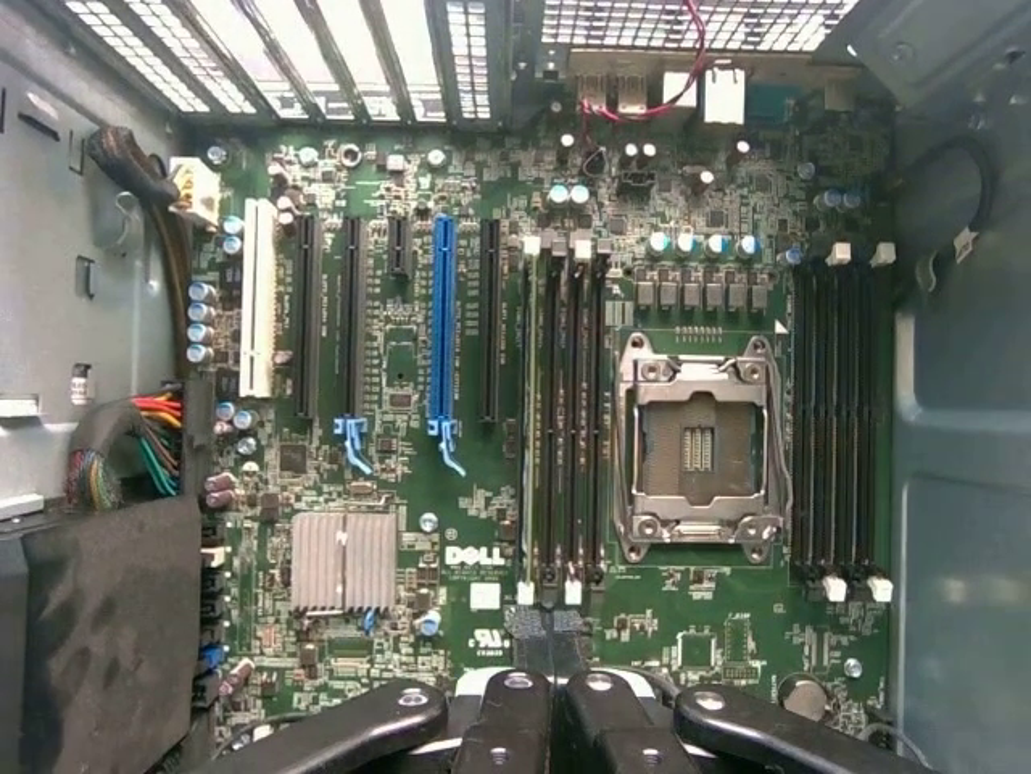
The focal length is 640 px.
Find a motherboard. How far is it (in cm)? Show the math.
Location: (553, 379)
Opposite edges: (216, 411), (887, 418)
Size in pixels = √((887 - 216)² + (418 - 411)²) = 671 px
Physical size ≈ 30.3 cm
Depth = focal length × physical size / size in pixels = 640 × 30.3 / 671 = 28.9 cm
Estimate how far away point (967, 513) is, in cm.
24.6
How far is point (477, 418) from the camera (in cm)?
28.6
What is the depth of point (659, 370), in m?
0.28
